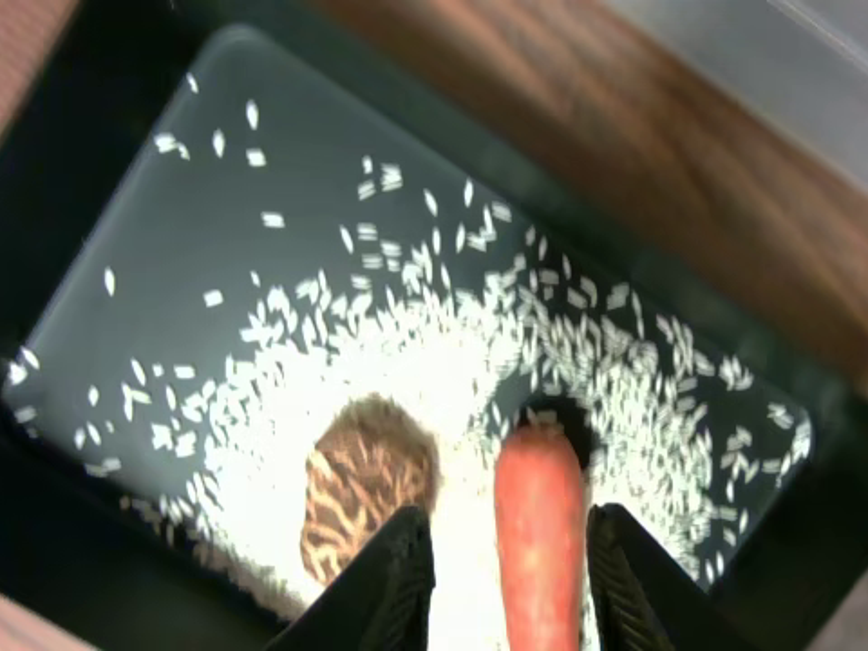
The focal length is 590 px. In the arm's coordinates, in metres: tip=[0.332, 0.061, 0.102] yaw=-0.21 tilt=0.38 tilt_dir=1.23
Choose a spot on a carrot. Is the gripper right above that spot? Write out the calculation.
Carrot: at (539, 514)
Where the gripper would land: (492, 400)
Gap right in the image ≈ 0.014 m
Gap up in the image ≈ -0.030 m
Image right, in the arm's axes = (cos(yaw), sin(yaw)) = (cos(-0.21), sin(-0.21)) = (0.978, -0.208)
Image up, in the arm's axes = (-sin(yaw), cos(yaw)) = (0.208, 0.978)
Move = gap right · image right + gap up · image up = 0.014 · (0.978, -0.208) + (-0.030) · (0.208, 0.978) = (0.007, -0.032) m
New position = tip + move = (0.332, 0.061) + (0.007, -0.032) = (0.339, 0.029) m
Distance to move = √(0.007² + (-0.032)²) = 0.033 m
Lined up (within 0.02 m)? 0.033 ≥ 0.02, so no
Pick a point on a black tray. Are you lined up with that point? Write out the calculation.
Black tray: at (26, 530)
Where the gripper would land: (492, 400)
Gap right in the image ≈ -0.149 m
Gap up in the image ≈ -0.040 m
Image right, in the arm's axes = (cos(yaw), sin(yaw)) = (cos(-0.21), sin(-0.21)) = (0.978, -0.208)
Image up, in the arm's axes = (-sin(yaw), cos(yaw)) = (0.208, 0.978)
Move = gap right · image right + gap up · image up = -0.149 · (0.978, -0.208) + (-0.040) · (0.208, 0.978) = (-0.154, -0.008) m
New position = tip + move = (0.332, 0.061) + (-0.154, -0.008) = (0.178, 0.053) m
Distance to move = √((-0.154)² + (-0.008)²) = 0.154 m
Lined up (within 0.02 m)? 0.154 ≥ 0.02, so no
